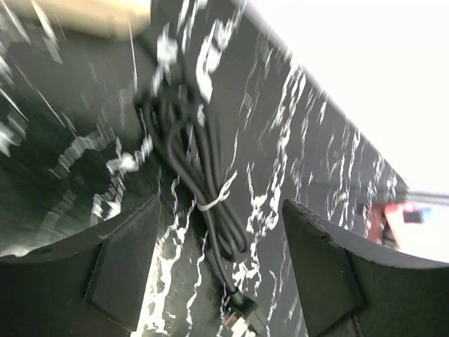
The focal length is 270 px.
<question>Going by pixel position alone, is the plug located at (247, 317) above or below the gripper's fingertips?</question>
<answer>Below</answer>
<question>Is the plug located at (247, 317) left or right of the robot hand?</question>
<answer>Right</answer>
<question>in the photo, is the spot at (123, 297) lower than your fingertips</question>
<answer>Yes</answer>
